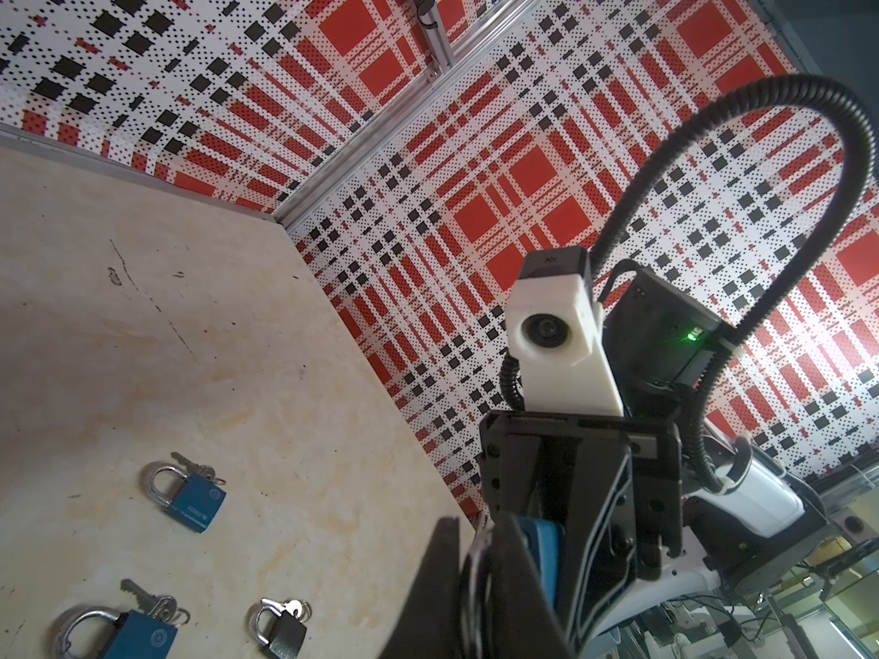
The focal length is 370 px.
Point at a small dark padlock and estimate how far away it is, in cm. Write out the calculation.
Pixel: (291, 616)
Edges: (250, 628), (306, 630)
Size in pixels = sqrt((306 - 250)^2 + (630 - 628)^2) = 56 px
True size ≈ 4.8 cm
Distance = focal length * true size / size in pixels = 370 * 4.8 / 56 = 31.7 cm
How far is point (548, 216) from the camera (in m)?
0.737
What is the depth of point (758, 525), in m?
0.390
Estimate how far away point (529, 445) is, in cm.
17.9
